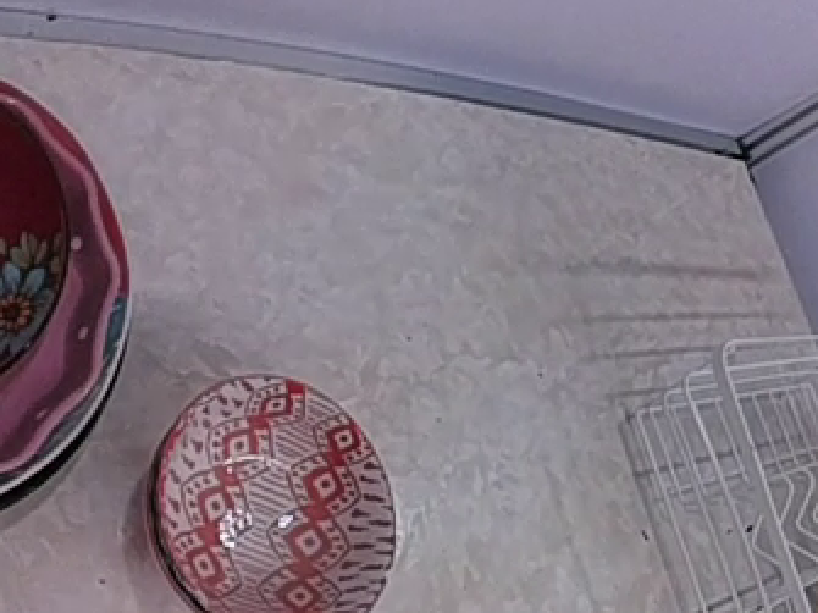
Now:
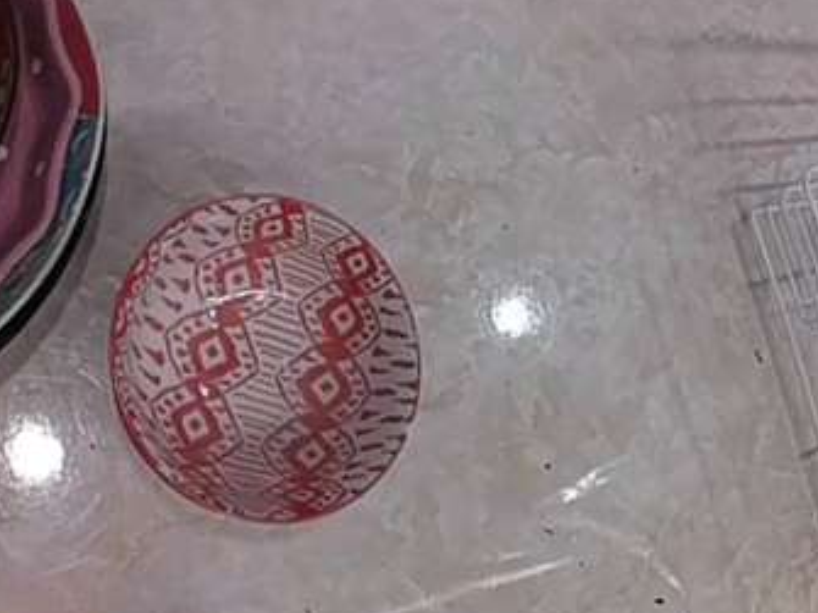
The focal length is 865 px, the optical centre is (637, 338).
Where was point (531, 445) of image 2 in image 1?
[463, 604]
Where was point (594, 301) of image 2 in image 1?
[510, 485]
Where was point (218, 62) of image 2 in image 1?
[207, 259]
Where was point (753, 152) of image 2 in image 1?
[635, 361]
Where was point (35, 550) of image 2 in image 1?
out of view
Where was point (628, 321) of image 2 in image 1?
[538, 502]
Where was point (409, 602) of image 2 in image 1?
out of view
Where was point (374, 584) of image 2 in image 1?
out of view
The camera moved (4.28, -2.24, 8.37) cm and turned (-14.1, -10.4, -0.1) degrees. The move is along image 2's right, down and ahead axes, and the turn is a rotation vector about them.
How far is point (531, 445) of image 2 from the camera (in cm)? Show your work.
Same point in image 1: (463, 604)
Lens distortion: too large to triangulate
Depth ≈ 42.2 cm
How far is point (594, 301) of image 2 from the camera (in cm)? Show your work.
Same point in image 1: (510, 485)
Lens distortion: small
With the camera's turn undone = (510, 485) rotated by (14.1, 10.4, 0.1) degrees = (669, 270)
Disparity in x = 669 − 594 = 75 px
Pixels from centre = 669 − 637 = 32 px
Depth = (focal length × move right − pixels from centre × move ahead) ÷ disparity = (865 × 4.28 − 32 × 8.37) ÷ 75 = (3702.2 − 267.84) ÷ 75 = 3434.36 ÷ 75 = 45.8 cm
